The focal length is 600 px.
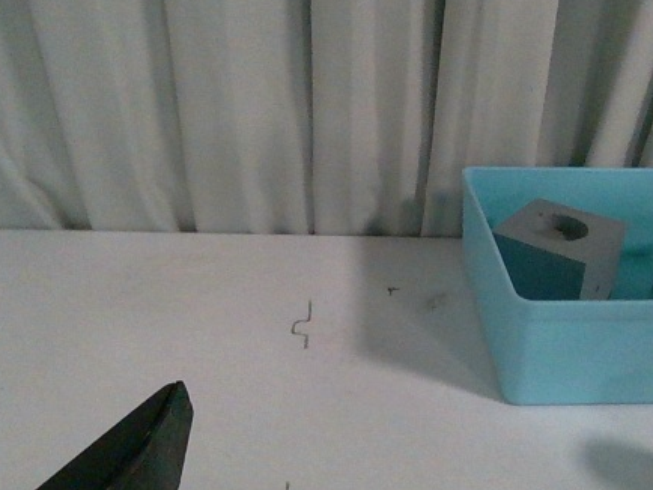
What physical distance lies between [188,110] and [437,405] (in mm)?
366

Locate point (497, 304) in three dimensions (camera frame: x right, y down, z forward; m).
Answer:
(0.130, 0.045, 0.450)

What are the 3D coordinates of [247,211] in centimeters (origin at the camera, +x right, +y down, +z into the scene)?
(-8.5, -3.6, 66.3)

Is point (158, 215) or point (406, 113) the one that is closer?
point (406, 113)

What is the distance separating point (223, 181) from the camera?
64.2 cm

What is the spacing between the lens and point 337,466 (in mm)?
410

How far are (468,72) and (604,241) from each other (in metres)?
0.197

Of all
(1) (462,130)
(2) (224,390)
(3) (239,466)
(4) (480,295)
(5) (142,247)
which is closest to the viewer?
(3) (239,466)

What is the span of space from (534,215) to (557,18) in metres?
0.187

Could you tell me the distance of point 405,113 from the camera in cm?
59.3

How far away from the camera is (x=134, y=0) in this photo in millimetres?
559

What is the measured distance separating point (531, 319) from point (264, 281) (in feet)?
0.961

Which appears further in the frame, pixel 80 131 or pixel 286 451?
pixel 80 131

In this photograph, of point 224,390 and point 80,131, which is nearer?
point 224,390

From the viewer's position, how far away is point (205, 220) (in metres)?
0.677

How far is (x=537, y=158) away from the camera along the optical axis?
0.626 metres

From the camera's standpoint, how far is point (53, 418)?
46.0 centimetres

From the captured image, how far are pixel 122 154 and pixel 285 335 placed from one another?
0.875 ft

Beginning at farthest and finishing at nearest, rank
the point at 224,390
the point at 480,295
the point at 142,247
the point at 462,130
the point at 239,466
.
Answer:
the point at 142,247
the point at 462,130
the point at 480,295
the point at 224,390
the point at 239,466

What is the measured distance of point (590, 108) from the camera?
0.599 m

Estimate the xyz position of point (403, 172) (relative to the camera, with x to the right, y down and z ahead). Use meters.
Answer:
(0.082, -0.077, 0.634)

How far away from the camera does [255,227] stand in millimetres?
676

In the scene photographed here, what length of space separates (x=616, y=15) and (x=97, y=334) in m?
0.558
